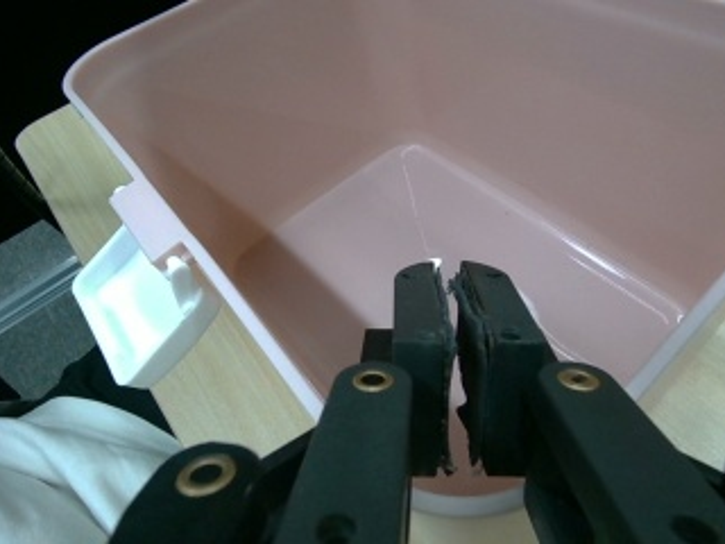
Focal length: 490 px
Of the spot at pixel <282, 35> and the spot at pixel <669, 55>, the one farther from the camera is the spot at pixel <282, 35>.
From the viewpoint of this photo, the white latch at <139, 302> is 140 millimeters away.
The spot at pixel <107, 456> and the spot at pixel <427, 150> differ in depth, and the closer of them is the spot at pixel <107, 456>.
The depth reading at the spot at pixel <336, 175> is 302 millimeters.
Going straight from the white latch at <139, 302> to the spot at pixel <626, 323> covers 194 millimeters.
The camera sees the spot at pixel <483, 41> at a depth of 214 millimeters.
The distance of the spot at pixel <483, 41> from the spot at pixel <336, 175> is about 120 millimeters.
